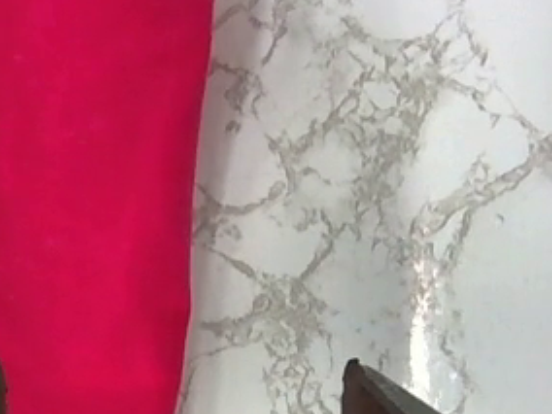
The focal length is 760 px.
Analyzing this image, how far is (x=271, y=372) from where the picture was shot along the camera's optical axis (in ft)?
0.69

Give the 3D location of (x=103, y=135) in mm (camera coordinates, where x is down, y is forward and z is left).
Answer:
(-18, 188, 43)

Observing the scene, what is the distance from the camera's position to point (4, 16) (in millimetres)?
185

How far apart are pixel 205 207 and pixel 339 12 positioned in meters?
0.06

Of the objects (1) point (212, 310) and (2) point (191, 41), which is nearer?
(2) point (191, 41)

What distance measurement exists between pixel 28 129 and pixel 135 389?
2.89 inches

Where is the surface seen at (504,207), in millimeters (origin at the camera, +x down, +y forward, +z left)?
(1, 208, -59)

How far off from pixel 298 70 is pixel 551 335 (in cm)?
9.7

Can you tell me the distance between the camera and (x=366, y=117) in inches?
8.26

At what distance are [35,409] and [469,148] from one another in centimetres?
13.5

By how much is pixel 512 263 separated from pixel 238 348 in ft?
0.25

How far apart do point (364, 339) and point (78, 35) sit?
109mm

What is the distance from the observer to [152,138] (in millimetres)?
190

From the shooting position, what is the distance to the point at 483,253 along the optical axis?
0.683ft

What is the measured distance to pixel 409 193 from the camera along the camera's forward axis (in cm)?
20.9

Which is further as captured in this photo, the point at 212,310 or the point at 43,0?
the point at 212,310

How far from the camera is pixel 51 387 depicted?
0.20 meters

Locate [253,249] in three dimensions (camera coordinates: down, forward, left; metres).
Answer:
(0.012, 0.210, 0.007)

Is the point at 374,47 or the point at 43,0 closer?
the point at 43,0

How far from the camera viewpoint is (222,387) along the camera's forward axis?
0.689 feet

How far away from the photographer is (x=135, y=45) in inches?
7.28
